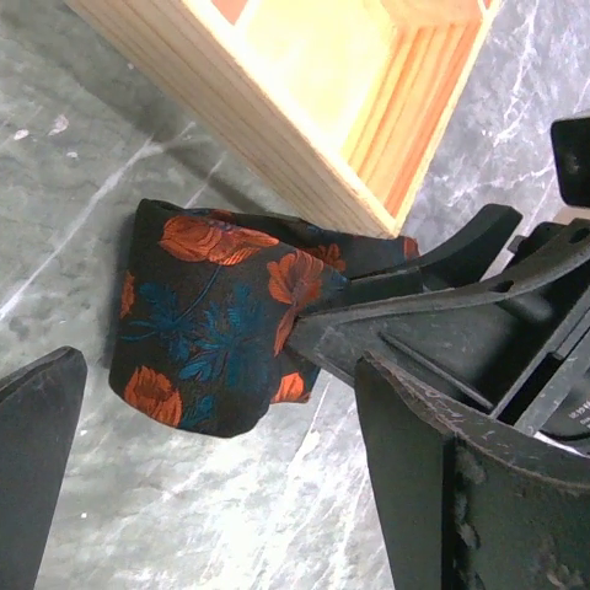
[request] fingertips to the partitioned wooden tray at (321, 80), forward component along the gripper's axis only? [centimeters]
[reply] 14.7cm
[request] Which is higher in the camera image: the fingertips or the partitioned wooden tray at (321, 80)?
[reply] The partitioned wooden tray at (321, 80)
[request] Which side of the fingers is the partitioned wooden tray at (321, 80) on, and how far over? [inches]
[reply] Right: 1.7in
